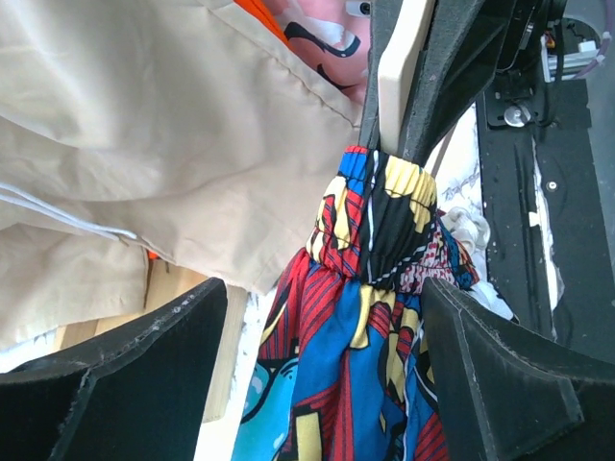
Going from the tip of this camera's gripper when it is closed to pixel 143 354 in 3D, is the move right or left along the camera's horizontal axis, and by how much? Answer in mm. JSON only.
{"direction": "left", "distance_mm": 40}

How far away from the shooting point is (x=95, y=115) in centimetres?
32.7

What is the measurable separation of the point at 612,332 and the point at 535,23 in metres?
0.319

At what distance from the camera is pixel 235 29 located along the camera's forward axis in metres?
0.334

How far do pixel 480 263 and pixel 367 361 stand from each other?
0.366 metres

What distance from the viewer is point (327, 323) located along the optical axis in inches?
4.91

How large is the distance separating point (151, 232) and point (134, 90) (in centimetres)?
21.6

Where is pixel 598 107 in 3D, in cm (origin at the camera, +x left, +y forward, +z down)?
(-33.7, 45.1, -14.4)

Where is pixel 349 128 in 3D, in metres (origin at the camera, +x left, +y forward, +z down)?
(-0.046, 0.453, -0.112)

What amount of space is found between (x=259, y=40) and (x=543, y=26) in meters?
0.290

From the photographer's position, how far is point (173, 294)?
57.2 cm

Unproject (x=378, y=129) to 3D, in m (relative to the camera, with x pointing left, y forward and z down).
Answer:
(-0.023, 0.131, -0.032)

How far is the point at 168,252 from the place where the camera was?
1.706 ft

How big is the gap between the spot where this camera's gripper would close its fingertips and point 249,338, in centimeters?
39.5

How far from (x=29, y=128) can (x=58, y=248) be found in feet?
0.868

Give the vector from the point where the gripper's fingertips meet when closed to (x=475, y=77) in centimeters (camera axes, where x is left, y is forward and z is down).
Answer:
(-6.0, 1.0, -8.1)

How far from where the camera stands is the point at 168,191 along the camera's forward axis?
46.2 centimetres

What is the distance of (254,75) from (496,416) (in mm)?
357

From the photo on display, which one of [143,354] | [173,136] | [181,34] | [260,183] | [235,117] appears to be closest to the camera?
[143,354]

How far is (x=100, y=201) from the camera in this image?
442 millimetres

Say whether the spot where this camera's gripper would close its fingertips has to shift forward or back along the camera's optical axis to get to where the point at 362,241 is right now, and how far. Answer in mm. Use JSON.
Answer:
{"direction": "back", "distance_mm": 21}

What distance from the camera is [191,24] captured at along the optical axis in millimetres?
322

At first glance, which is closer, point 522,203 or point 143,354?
point 143,354

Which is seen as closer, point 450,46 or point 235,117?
point 450,46

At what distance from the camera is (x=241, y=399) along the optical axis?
1.639 feet

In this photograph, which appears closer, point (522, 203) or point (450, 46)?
point (450, 46)

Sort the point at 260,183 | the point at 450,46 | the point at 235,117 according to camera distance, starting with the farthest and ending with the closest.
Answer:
1. the point at 260,183
2. the point at 235,117
3. the point at 450,46
